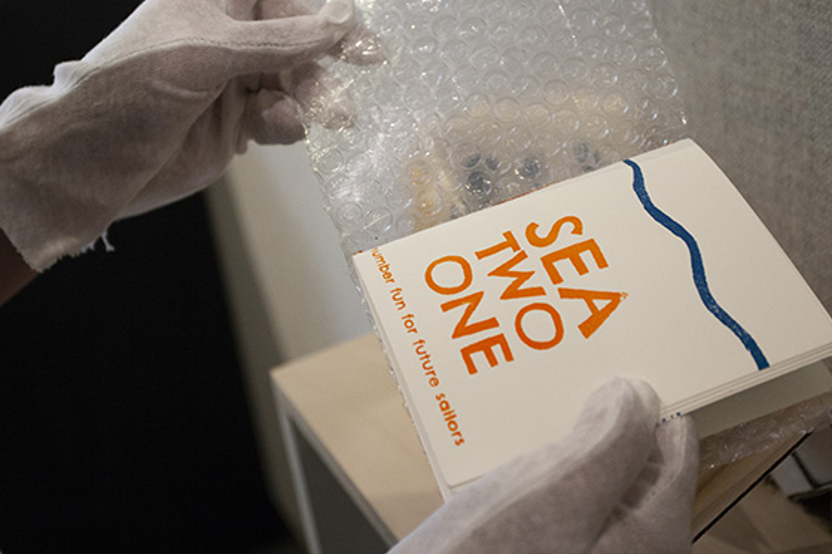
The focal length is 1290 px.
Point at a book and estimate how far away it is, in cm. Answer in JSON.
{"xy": [594, 310], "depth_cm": 46.5}
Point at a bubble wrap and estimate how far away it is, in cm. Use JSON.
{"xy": [488, 63], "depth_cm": 54.8}
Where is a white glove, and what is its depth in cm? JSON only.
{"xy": [162, 96], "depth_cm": 55.1}
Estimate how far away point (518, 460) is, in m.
0.44
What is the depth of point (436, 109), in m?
0.54
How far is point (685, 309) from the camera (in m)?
0.46
